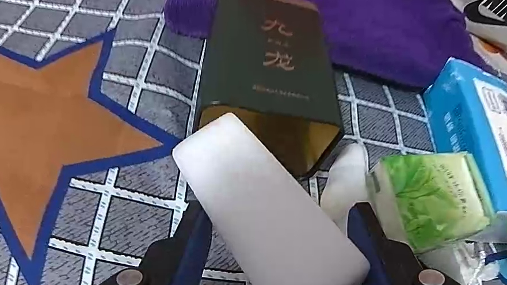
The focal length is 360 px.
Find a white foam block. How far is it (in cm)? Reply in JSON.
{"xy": [296, 257], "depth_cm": 9.4}
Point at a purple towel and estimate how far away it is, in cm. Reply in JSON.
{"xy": [392, 26], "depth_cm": 40.8}
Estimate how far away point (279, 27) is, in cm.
22.4
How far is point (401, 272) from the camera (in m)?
0.08
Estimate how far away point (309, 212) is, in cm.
10.2
